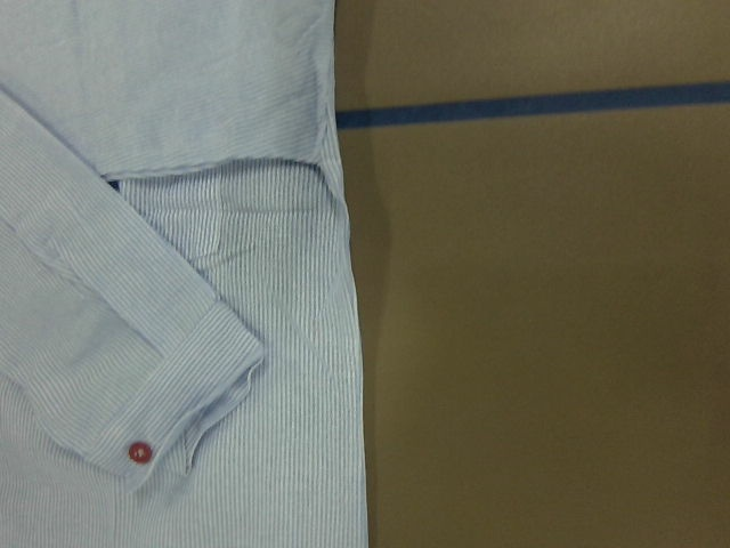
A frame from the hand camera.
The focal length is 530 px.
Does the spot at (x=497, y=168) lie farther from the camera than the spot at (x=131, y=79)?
Nope.

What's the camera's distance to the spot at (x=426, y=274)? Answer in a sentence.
Along the camera's viewing axis, the spot at (x=426, y=274) is 10.6 inches out.

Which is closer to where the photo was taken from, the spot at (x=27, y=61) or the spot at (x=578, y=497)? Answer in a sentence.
When the spot at (x=27, y=61) and the spot at (x=578, y=497) are compared by distance to the camera, the closer is the spot at (x=578, y=497).

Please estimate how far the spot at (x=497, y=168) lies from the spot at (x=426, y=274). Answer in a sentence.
The Euclidean distance from the spot at (x=497, y=168) to the spot at (x=426, y=274) measures 2.5 inches.

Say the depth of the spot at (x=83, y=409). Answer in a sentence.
The range from the camera to the spot at (x=83, y=409) is 11.9 inches.

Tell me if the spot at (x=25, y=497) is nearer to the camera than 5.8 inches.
Nope.

